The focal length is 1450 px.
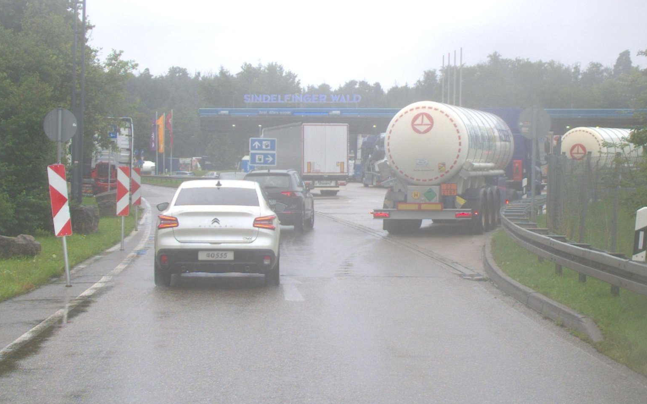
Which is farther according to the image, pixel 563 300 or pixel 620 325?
pixel 563 300

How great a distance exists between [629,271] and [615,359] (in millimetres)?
1958

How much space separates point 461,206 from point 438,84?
9.81ft

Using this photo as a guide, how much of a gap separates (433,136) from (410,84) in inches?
55.6

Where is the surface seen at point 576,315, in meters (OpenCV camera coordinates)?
(2.75, 1.22, 15.71)

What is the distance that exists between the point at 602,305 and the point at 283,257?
491cm

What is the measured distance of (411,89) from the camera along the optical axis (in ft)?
116

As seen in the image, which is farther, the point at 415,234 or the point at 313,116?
the point at 313,116

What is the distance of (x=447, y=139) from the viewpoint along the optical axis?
35049mm

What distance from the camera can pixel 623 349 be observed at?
13.8 metres

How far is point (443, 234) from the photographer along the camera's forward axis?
35.0m

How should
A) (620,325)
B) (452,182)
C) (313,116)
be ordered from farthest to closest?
1. (313,116)
2. (452,182)
3. (620,325)

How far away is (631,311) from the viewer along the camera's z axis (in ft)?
49.5

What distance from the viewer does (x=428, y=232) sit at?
1381 inches

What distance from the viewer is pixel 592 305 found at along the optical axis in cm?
1646

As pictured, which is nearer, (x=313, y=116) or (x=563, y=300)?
(x=563, y=300)

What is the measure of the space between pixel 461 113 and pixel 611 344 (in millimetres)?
21242

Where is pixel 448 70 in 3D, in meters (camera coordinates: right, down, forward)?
(3.04, -3.18, 35.24)

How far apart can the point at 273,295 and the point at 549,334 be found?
5159 mm

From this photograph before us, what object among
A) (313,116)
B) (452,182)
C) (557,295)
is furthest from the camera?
(313,116)

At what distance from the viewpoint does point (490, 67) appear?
3500 centimetres

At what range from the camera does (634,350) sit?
1346 cm

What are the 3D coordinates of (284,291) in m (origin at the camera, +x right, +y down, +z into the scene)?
(-0.53, 1.21, 19.62)
